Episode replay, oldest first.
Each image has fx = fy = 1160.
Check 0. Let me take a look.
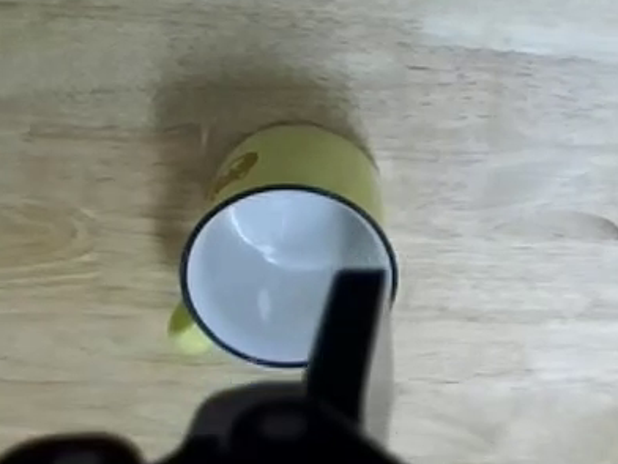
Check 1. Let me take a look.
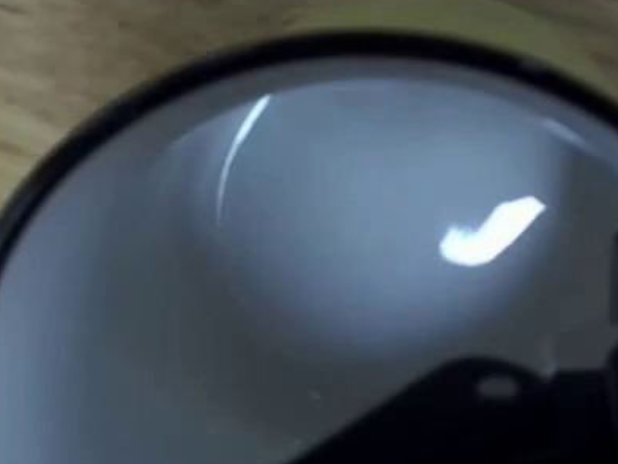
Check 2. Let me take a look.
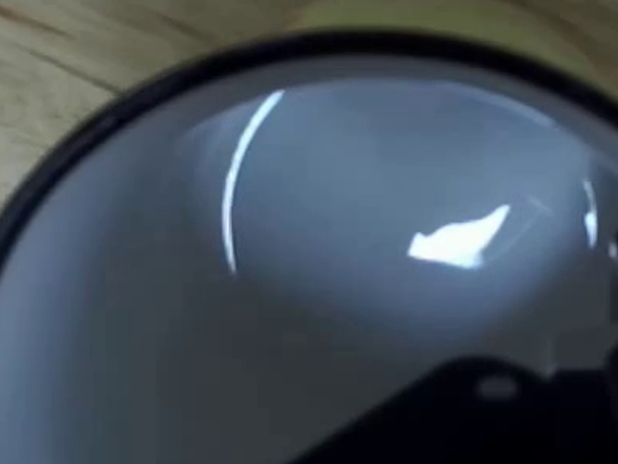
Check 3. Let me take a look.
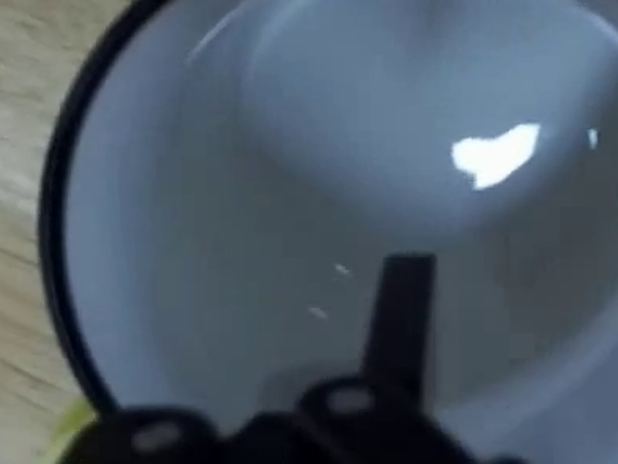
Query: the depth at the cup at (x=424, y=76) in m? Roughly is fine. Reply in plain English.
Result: The camera is 0.22 m from the cup at (x=424, y=76).
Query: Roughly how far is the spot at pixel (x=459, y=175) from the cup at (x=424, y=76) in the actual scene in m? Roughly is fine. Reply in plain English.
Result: Close to 0.02 m.
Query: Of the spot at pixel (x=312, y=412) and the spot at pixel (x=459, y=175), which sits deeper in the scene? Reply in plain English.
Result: Farther: the spot at pixel (x=459, y=175)
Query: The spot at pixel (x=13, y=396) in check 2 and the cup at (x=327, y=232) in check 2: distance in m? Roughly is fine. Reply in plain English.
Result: Roughly 0.07 m.
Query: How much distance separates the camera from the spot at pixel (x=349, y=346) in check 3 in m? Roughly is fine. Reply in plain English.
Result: 0.22 m or so.
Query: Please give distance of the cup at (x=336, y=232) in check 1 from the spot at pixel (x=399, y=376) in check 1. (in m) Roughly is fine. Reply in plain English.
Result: Close to 0.03 m.
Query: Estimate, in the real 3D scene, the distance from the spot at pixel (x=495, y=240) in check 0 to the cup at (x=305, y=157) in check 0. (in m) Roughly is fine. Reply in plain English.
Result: The distance is about 0.13 m.
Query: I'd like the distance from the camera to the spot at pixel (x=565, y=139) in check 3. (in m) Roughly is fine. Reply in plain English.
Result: Maybe 0.22 m.
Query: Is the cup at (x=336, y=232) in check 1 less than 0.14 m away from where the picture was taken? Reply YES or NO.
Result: NO.
